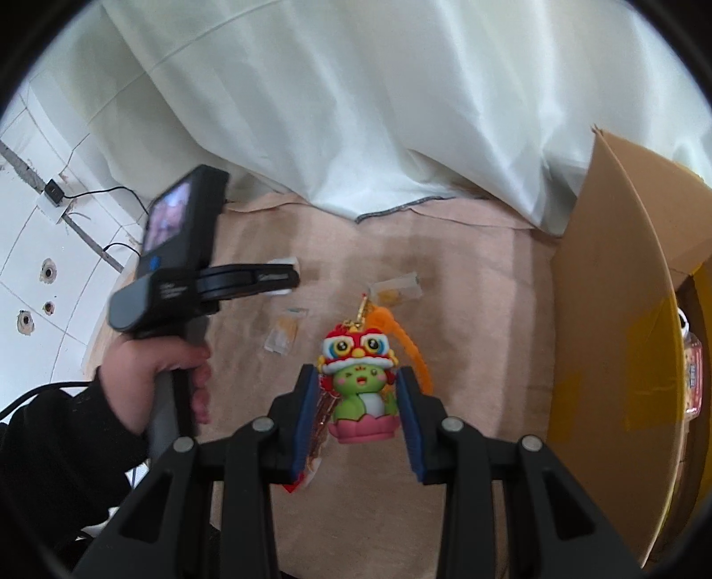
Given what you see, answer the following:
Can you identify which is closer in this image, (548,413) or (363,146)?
(548,413)

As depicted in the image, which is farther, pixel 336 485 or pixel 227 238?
pixel 227 238

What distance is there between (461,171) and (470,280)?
0.364ft

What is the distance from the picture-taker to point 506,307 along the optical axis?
0.231m

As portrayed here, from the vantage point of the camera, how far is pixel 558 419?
0.154m

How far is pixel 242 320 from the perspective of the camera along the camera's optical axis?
0.307 m

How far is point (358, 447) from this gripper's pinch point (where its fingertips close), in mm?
116

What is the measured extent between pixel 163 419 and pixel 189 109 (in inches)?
13.28

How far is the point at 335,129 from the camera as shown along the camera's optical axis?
0.940ft

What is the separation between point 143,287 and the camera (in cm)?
11.1

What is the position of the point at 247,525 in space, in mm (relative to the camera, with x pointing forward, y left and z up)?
(41, 24, -49)

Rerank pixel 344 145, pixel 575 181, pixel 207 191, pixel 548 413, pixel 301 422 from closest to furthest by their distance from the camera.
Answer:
pixel 301 422
pixel 207 191
pixel 548 413
pixel 575 181
pixel 344 145

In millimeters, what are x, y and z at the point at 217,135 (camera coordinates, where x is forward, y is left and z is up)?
(270, 179, 216)

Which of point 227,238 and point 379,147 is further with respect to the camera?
point 227,238

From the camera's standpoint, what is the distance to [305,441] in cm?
8.1

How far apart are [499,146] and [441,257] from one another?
5.19 inches

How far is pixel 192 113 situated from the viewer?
232 millimetres

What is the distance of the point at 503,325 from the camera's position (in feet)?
0.734

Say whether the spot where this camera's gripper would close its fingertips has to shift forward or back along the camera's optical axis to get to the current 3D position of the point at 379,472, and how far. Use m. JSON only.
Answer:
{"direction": "forward", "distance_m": 0.063}

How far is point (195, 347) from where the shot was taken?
0.143 m

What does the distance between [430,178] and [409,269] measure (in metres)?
0.139

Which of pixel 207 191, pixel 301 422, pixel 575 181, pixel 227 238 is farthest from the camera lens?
pixel 227 238

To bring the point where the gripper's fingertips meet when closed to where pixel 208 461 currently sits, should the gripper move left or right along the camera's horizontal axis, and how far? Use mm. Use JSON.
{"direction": "left", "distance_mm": 46}

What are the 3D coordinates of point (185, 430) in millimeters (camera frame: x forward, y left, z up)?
(133, 108, -80)

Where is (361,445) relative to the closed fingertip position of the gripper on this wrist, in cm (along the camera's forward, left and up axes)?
(7.8, -0.3, -8.4)

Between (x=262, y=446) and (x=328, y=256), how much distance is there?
10.53 inches

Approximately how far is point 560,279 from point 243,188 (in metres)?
0.486
